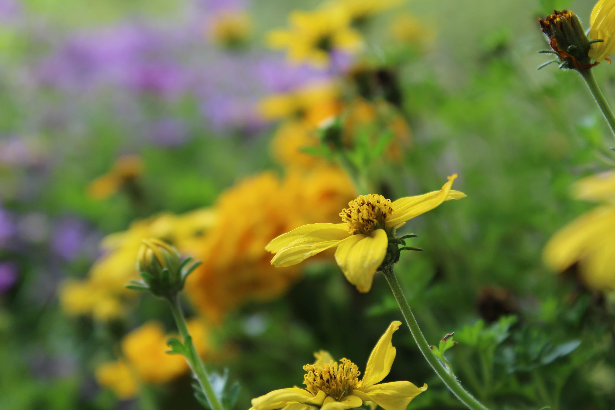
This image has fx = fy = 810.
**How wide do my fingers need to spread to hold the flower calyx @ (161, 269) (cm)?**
1 centimeter

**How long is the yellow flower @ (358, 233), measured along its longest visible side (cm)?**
3 centimeters

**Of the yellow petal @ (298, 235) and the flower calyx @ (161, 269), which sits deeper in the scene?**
the flower calyx

